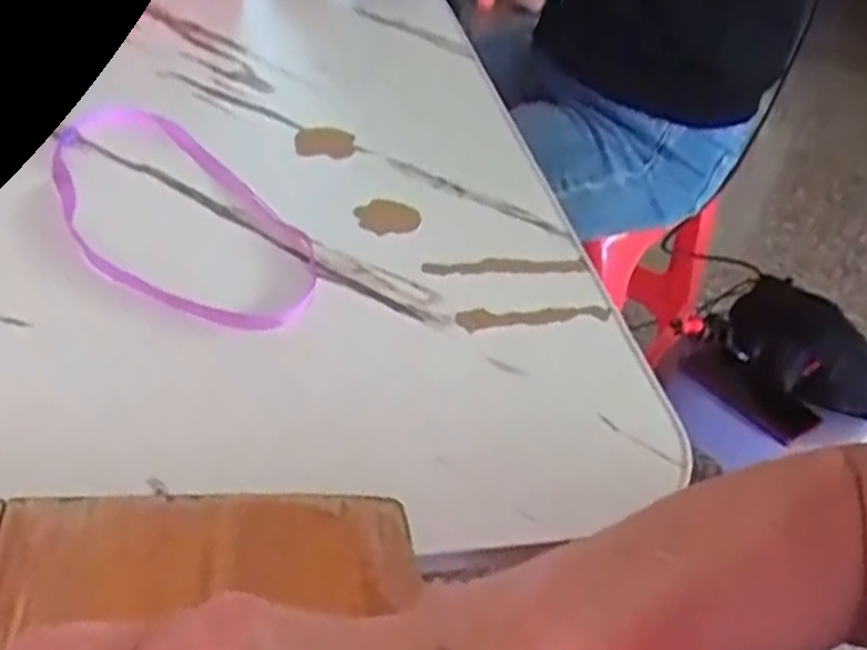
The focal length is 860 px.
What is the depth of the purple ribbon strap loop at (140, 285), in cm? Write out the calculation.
Edges: (64, 130), (285, 323)
True size ≈ 17.9 cm
Size in the image = √((285 - 64)² + (323 - 130)²) = 293 px
Distance = focal length · true size / size in the image = 860 · 17.9 / 293 = 52.5 cm
